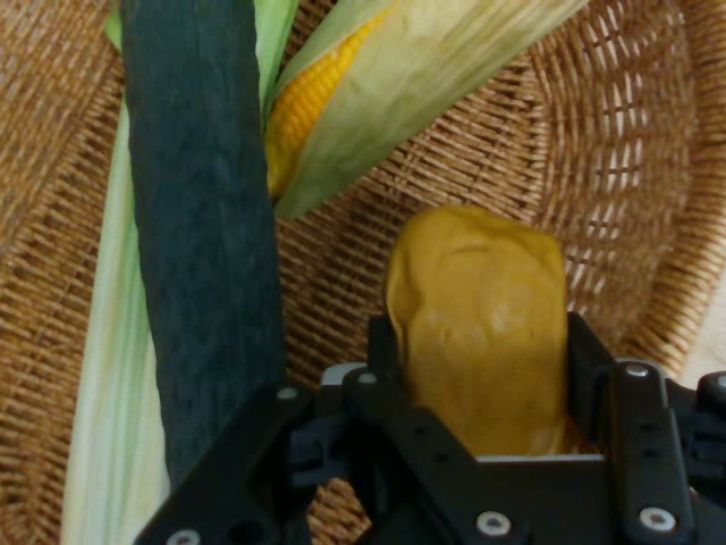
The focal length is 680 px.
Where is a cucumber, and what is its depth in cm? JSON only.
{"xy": [204, 250], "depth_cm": 19.3}
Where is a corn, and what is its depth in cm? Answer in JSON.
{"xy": [374, 80], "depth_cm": 21.8}
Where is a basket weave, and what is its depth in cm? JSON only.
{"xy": [635, 148], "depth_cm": 24.5}
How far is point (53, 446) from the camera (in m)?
0.256
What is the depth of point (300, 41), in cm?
26.2
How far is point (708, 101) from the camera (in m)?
0.217
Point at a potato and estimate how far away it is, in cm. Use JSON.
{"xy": [478, 329], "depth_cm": 16.8}
